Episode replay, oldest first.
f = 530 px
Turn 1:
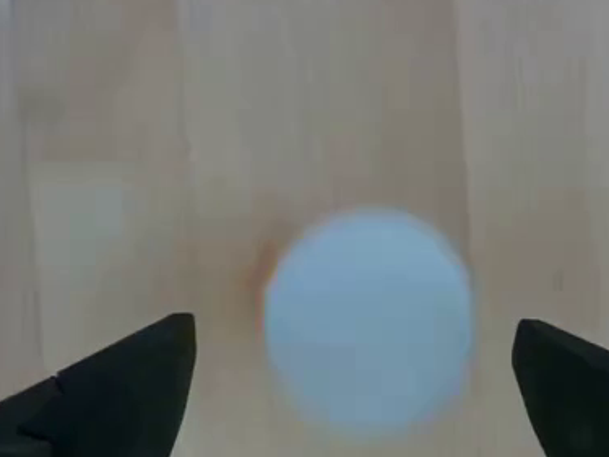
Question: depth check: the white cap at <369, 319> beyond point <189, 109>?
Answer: No.

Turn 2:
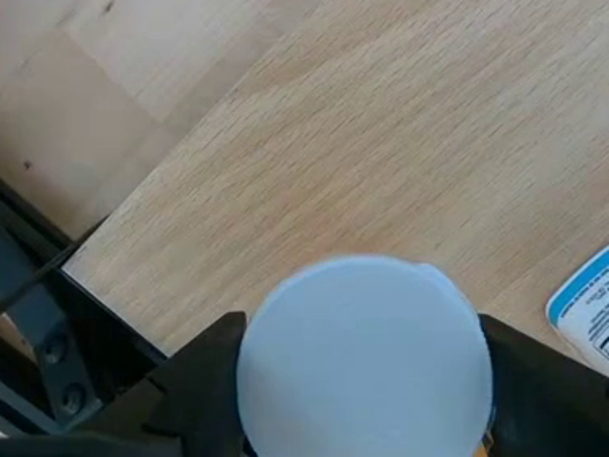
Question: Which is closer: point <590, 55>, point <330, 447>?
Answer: Point <330, 447>.

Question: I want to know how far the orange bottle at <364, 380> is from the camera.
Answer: Around 3.5 inches.

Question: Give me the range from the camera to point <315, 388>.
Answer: Around 3.5 inches.

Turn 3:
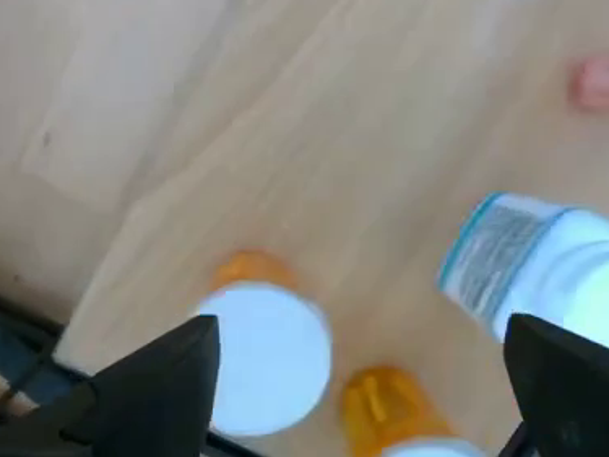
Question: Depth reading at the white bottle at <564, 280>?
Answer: Around 5.9 inches.

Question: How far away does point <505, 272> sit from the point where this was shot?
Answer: Around 6.7 inches.

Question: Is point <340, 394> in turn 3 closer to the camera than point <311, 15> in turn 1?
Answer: No.

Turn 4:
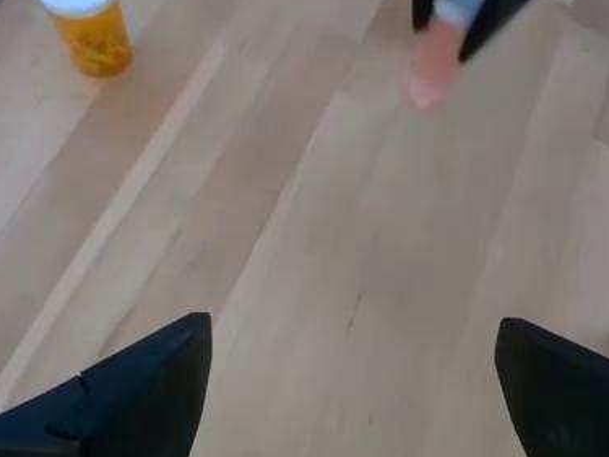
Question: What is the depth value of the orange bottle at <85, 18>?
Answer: Around 12.2 inches.

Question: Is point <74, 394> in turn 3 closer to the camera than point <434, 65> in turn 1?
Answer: Yes.

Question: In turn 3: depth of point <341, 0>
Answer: Around 7.8 inches.

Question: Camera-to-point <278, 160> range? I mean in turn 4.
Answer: Around 14.1 inches.

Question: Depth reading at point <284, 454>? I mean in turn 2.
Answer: Around 3.5 inches.

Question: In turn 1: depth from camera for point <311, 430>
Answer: Around 6.7 inches.

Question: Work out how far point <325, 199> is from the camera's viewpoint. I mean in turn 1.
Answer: Around 6.8 inches.

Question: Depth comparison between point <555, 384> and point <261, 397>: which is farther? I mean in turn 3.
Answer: Point <261, 397>.

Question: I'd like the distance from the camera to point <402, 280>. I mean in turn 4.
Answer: Around 13.3 inches.

